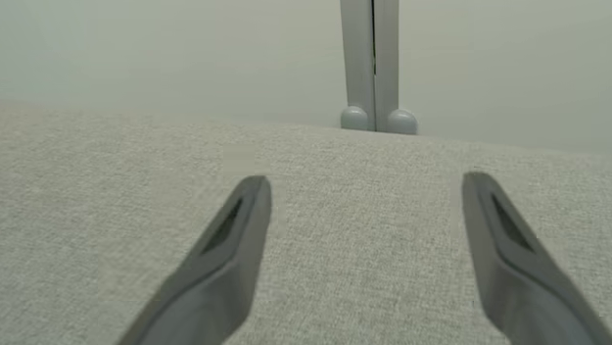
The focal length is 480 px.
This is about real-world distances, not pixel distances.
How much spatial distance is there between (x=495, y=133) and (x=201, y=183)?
0.441 m

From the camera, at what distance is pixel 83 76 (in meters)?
0.817

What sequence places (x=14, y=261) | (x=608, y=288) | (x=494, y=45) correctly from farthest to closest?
(x=494, y=45) → (x=14, y=261) → (x=608, y=288)

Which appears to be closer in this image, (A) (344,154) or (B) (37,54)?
(A) (344,154)

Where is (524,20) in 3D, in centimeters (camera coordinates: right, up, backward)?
(24.5, 17.1, -51.4)

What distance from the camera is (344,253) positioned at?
0.705 feet

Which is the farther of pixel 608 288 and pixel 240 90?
pixel 240 90

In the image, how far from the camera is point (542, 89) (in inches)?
21.46

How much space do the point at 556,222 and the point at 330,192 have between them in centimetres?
11.3

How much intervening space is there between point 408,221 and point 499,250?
0.149 metres

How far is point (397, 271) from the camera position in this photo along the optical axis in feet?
0.661

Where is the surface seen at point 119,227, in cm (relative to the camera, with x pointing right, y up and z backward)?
(-9.2, -2.7, -24.8)

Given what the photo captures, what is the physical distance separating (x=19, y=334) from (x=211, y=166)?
0.131 m

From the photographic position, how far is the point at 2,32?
0.837 metres

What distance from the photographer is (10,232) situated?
25.4cm

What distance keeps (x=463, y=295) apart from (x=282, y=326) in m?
0.071

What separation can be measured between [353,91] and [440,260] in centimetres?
46.7

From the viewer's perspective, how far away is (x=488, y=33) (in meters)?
0.536

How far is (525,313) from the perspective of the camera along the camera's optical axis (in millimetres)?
74

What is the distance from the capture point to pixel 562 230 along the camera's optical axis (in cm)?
21.5

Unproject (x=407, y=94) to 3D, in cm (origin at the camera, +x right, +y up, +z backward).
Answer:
(13.3, 10.2, -61.7)

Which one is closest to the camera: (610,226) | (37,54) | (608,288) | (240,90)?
(608,288)
